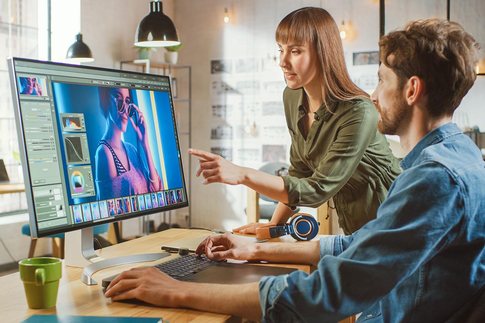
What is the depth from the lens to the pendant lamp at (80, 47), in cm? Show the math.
Edges: (79, 33), (79, 62)
Actual size parallel to the image plane ≈ 26.5 cm
Size in the image = 62 - 33 = 29 px
Focal length ≈ 470 px
Distance from the camera = focal length * actual size / size in the image = 470 * 26.5 / 29 = 429.5 cm
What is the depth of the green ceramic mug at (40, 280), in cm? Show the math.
Edges: (40, 257), (40, 309)
Actual size parallel to the image plane ≈ 10.2 cm
Size in the image = 309 - 257 = 52 px
Distance from the camera = focal length * actual size / size in the image = 470 * 10.2 / 52 = 92.2 cm
